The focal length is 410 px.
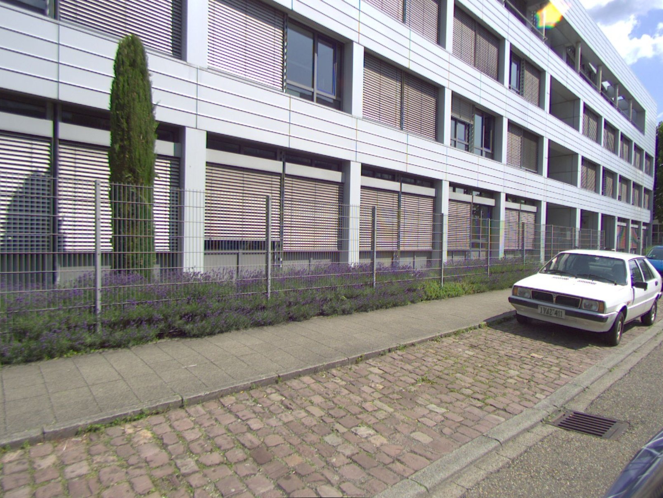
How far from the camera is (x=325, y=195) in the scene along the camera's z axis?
1119 cm

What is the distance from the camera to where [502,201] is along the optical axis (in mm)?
18160

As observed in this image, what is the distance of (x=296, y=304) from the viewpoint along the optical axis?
6.73m

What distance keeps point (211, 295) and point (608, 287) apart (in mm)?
6203

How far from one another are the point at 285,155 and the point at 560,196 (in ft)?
58.8

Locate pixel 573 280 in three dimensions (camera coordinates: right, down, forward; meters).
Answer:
(4.49, 0.56, 7.73)

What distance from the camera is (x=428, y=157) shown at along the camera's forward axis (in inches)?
555

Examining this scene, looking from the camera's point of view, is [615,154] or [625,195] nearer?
[615,154]

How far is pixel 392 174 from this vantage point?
13.5 m

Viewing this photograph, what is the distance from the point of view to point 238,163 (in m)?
9.25

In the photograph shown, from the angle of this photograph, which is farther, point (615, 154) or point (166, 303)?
point (615, 154)

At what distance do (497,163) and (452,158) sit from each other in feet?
12.1

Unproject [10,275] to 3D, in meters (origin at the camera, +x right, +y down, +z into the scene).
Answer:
(-5.23, 0.41, 6.62)

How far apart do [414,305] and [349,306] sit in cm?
173

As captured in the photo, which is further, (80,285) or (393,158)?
(393,158)

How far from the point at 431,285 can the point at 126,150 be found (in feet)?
21.6

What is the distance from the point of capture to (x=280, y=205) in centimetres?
1023

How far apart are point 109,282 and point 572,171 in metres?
27.7

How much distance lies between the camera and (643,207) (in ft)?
124

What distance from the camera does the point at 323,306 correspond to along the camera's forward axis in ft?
23.5

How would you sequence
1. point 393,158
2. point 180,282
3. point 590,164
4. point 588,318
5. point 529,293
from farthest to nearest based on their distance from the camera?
point 590,164
point 393,158
point 529,293
point 588,318
point 180,282

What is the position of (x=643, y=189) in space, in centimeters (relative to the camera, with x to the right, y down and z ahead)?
(2909, -530, 3881)

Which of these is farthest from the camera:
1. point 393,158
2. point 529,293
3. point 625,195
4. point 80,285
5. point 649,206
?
point 649,206
